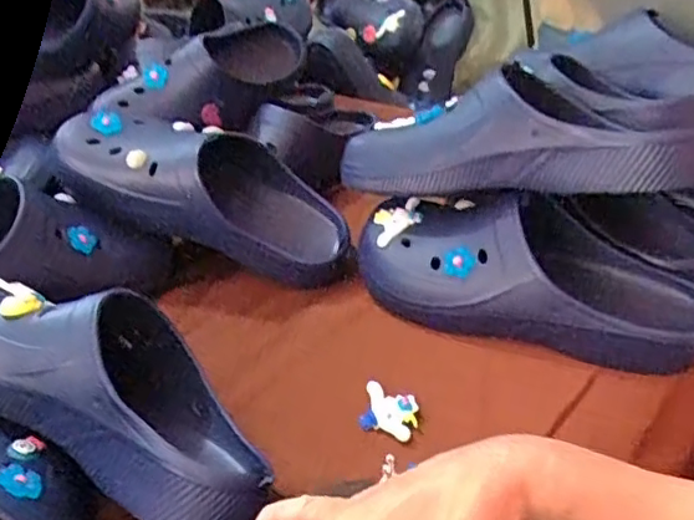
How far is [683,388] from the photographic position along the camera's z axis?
1.649ft

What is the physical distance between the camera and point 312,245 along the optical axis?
633mm

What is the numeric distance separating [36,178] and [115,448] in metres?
0.337

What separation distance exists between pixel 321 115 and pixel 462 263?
366 millimetres

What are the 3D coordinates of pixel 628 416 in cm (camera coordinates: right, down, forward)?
(19.7, 10.9, 48.6)

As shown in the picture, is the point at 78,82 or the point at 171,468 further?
the point at 78,82

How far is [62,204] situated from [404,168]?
1.020 ft

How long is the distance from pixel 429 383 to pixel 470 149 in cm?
18.2

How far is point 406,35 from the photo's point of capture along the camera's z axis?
4.026 ft

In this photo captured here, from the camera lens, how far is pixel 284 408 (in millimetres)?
502

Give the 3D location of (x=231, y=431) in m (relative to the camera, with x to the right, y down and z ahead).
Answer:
(-0.076, 0.114, 0.463)

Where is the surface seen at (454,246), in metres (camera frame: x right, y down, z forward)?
(0.087, -0.011, 0.563)

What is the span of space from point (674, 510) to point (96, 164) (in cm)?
51.3

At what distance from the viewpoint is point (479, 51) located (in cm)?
121.5

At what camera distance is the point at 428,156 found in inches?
22.53

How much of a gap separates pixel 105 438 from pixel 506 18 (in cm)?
104.3

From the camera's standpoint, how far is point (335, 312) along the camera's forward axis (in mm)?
594

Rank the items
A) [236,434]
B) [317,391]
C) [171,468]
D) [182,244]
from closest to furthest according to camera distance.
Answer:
[171,468] < [236,434] < [317,391] < [182,244]

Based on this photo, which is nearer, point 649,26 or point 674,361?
point 674,361

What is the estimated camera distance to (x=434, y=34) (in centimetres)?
145.5

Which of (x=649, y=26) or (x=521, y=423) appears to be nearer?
(x=521, y=423)

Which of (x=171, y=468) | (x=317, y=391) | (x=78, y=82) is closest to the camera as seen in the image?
(x=171, y=468)

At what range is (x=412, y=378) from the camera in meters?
0.527
